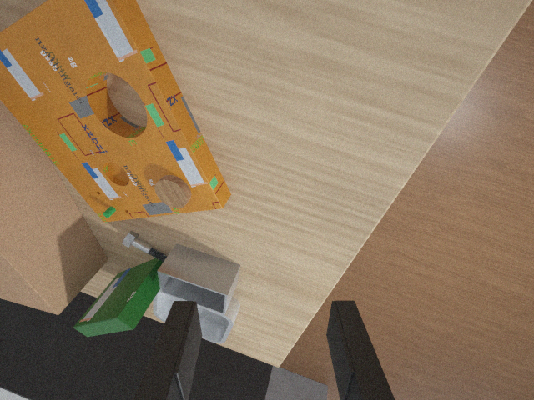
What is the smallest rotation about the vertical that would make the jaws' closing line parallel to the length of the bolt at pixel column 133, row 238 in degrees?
31
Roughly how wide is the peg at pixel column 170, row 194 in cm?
2.9
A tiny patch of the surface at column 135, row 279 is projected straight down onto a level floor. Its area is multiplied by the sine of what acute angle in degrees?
0
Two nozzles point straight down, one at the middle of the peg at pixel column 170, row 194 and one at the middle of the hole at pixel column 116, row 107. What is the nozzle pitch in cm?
7.3
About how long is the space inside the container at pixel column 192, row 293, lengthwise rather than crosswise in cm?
7.2
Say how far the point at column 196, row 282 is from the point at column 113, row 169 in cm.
13.3
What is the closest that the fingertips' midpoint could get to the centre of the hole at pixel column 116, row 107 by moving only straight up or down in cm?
14.5
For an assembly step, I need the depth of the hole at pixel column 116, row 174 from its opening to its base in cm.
0.6
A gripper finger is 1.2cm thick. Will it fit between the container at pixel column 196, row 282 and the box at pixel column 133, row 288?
no
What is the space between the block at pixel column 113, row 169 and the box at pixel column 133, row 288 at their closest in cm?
7.3
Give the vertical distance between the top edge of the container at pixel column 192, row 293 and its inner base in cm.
3.7
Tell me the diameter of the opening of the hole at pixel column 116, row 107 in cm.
4.7
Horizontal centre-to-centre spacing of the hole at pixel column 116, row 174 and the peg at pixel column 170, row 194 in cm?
5.6
